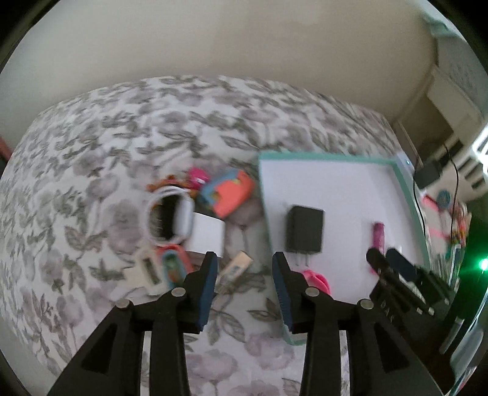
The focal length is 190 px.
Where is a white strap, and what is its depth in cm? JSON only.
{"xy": [169, 219], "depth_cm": 18.4}
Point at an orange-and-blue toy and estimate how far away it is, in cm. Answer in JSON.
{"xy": [228, 193], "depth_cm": 21.0}
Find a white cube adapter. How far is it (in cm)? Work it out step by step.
Pixel: (206, 232)
Opposite edges: (203, 253), (213, 217)
Size in pixels = sqrt((213 - 203)^2 + (253 - 217)^2) = 37 px
Physical size: about 4.0 cm
Distance from the camera = focal length * physical size / size in pixels = 190 * 4.0 / 37 = 20.5 cm
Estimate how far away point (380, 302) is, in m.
0.100
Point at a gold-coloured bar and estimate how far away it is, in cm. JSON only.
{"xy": [235, 268], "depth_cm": 18.7}
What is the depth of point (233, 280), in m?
0.200
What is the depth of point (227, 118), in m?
0.292
